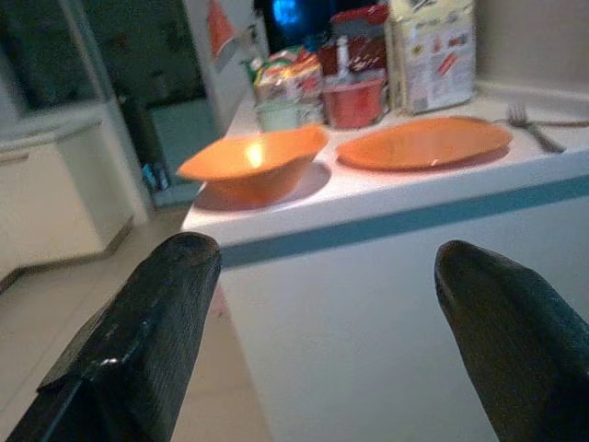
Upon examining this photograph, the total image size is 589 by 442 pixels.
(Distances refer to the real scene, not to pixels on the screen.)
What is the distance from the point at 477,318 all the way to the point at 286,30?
0.95 metres

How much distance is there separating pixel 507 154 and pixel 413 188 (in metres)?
0.14

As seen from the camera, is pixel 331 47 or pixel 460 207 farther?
pixel 331 47

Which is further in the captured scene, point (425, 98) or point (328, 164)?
point (425, 98)

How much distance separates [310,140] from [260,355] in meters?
0.33

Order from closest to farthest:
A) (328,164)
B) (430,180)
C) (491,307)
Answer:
(491,307)
(430,180)
(328,164)

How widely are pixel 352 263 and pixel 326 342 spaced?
14.0 centimetres

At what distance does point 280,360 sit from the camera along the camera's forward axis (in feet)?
1.88

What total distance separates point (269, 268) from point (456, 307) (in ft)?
1.36

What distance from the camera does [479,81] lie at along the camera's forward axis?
0.79 meters

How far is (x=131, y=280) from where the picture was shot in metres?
0.07

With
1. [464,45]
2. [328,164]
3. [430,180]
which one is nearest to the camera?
[430,180]

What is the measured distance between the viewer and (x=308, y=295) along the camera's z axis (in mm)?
524

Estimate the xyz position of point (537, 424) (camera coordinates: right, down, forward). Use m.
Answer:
(0.040, 0.034, 0.063)

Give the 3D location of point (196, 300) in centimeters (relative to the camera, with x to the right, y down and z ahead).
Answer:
(-2.2, 1.7, 8.4)

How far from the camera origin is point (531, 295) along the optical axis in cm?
6.9

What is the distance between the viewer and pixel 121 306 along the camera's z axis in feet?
0.22

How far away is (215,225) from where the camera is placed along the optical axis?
43.8 centimetres

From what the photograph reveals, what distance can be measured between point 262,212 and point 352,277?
0.539ft

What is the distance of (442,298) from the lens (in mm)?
101

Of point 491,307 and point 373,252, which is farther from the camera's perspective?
point 373,252

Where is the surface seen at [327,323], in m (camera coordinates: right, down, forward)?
(0.043, 0.148, 0.550)

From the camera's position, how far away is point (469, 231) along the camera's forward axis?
50.3cm
